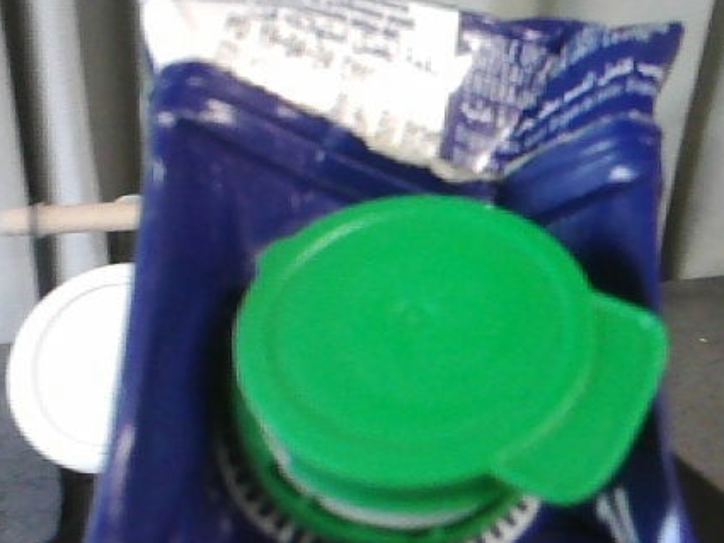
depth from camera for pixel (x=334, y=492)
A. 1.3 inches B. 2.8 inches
B
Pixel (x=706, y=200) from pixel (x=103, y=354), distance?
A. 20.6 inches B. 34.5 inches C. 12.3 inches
A
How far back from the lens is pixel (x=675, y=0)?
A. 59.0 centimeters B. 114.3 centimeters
A
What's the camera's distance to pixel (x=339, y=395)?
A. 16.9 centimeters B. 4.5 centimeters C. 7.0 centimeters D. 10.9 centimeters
C
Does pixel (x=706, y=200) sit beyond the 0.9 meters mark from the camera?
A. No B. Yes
A
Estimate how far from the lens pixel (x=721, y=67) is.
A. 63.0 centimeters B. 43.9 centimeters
A
